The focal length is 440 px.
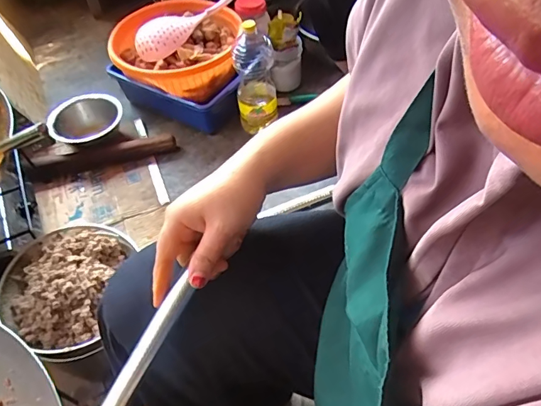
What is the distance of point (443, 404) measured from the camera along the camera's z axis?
20.6cm

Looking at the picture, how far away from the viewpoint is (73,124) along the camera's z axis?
126.5 centimetres

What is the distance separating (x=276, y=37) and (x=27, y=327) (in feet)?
3.022

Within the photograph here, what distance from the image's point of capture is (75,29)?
1704 mm

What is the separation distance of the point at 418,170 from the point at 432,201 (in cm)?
2.1

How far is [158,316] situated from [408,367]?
0.224 m

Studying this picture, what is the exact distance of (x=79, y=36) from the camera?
1.680 meters

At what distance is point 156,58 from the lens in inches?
47.28

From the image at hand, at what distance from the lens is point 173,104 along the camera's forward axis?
123.6 centimetres

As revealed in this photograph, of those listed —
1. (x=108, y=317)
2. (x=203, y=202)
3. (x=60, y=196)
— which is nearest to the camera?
(x=203, y=202)

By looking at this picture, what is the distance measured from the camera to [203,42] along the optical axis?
49.19 inches

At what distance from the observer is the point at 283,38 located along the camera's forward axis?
4.023ft

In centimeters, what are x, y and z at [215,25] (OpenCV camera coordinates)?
(-15.7, -51.1, 127.4)

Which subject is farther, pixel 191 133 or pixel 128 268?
pixel 191 133

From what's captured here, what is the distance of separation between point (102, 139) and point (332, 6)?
2.206 feet

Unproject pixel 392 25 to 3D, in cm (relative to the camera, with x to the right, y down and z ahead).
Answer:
(7.2, -10.4, 26.0)

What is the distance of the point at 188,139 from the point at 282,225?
0.832 m

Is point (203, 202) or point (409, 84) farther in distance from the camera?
point (203, 202)

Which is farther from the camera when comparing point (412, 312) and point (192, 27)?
point (192, 27)

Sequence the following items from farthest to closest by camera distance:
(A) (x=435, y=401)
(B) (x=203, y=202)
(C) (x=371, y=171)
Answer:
(B) (x=203, y=202)
(C) (x=371, y=171)
(A) (x=435, y=401)

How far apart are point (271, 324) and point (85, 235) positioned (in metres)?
0.549

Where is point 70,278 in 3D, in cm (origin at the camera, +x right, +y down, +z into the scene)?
(-34.6, 13.1, 76.5)

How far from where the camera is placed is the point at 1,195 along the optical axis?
94.2 cm
